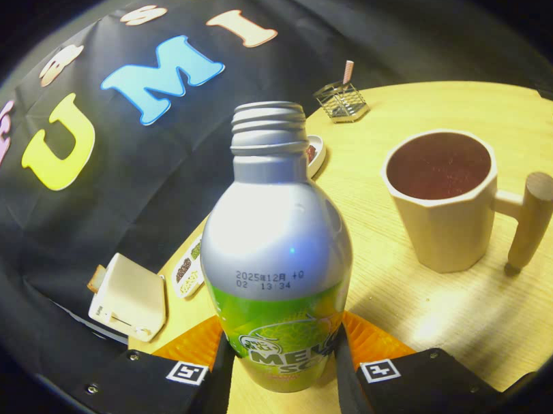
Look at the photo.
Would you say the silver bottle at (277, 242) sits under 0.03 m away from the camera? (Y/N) N
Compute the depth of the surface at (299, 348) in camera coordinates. Approximately 0.083 m
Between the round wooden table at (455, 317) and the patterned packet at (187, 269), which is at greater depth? The patterned packet
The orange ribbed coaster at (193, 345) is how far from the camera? Approximately 0.087 m
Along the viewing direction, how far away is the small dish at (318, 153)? Approximately 0.390 m
